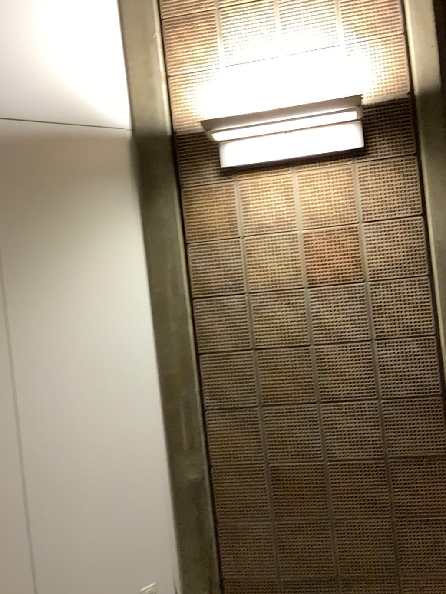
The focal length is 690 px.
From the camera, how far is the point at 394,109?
9.54 ft

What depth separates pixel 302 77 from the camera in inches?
117

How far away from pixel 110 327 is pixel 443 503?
1.58 meters

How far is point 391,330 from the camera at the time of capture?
2.97m

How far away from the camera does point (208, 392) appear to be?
313 centimetres

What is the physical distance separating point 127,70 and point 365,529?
7.43 ft

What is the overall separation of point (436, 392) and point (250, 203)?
1.12 m

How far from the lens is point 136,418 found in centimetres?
305

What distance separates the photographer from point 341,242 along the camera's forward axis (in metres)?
2.99

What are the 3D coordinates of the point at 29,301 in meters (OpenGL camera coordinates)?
(-0.76, -0.02, -2.71)

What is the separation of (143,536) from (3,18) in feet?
7.32

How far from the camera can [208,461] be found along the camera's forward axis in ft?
10.3

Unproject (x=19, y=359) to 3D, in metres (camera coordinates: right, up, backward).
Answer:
(-0.79, -0.24, -2.67)

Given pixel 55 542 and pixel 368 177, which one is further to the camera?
pixel 368 177

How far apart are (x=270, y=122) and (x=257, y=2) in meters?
0.56

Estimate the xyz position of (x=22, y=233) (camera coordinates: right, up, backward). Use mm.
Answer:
(-786, 251, -2702)

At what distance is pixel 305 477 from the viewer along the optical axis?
10.1ft

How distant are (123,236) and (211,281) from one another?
17.3 inches

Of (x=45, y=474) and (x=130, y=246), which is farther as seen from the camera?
(x=130, y=246)

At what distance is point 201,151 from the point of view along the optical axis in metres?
3.07
